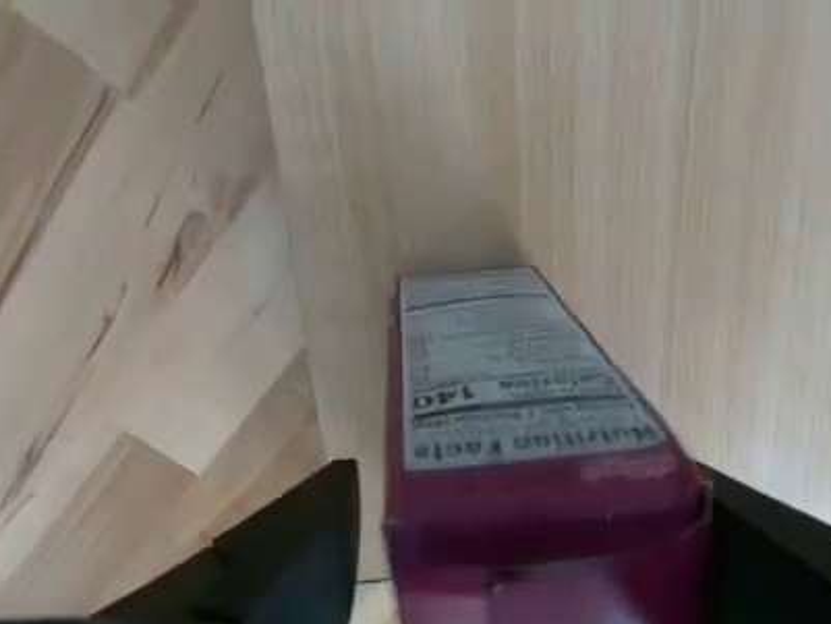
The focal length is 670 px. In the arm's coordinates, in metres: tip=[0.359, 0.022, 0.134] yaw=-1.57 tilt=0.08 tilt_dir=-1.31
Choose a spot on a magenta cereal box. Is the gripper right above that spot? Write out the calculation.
Magenta cereal box: at (541, 477)
Going straight down, the gripper lands at: (525, 487)
Offset right in the image ≈ -0.003 m
Offset up in the image ≈ 0.014 m
Image right, in the arm's axes = (cos(yaw), sin(yaw)) = (cos(-1.57), sin(-1.57)) = (0.001, -1.000)
Image up, in the arm's axes = (-sin(yaw), cos(yaw)) = (1.000, 0.001)
Move = offset right * image right + offset up * image up = -0.003 * (0.001, -1.000) + 0.014 * (1.000, 0.001) = (0.014, 0.003) m
Goal = tip + move = (0.359, 0.022) + (0.014, 0.003) = (0.373, 0.025) m
Distance to move = sqrt(0.014^2 + 0.003^2) = 0.014 m
Lined up (within 0.02 m)? 0.014 < 0.02, so yes
